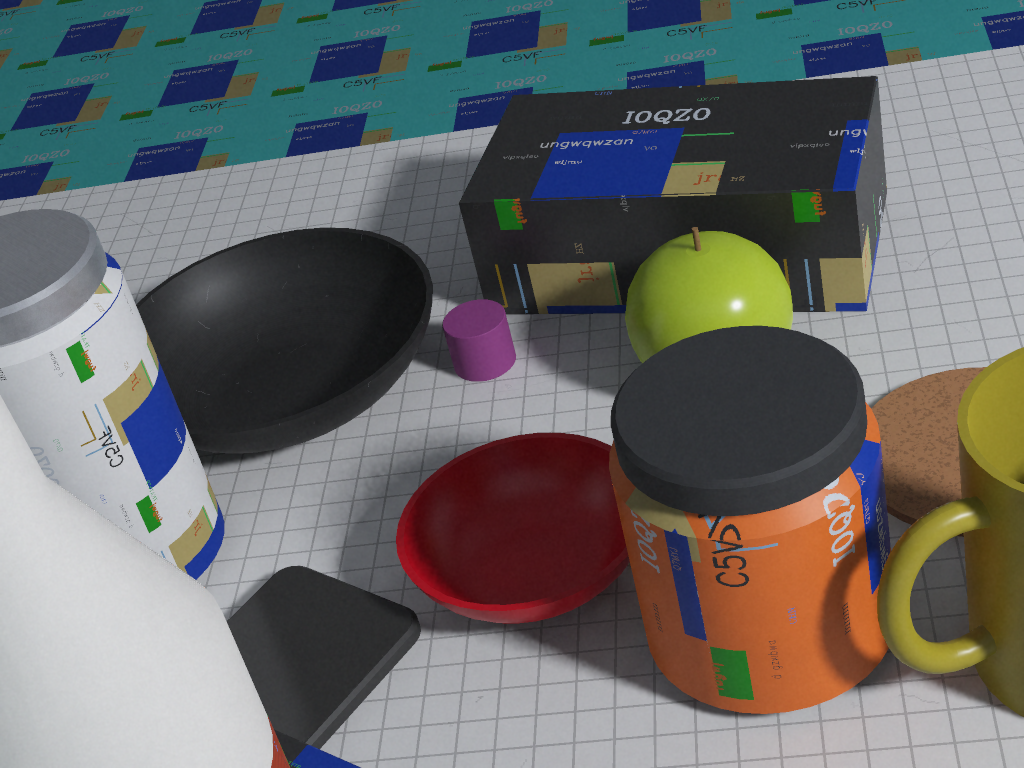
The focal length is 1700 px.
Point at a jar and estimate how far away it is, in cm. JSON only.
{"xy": [753, 516], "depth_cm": 51.8}
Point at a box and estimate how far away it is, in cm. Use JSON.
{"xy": [673, 174], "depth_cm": 73.5}
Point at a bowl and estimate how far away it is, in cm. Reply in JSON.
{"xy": [516, 529], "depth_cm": 66.5}
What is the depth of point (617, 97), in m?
0.799
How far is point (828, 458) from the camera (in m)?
0.513
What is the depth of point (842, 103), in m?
0.753
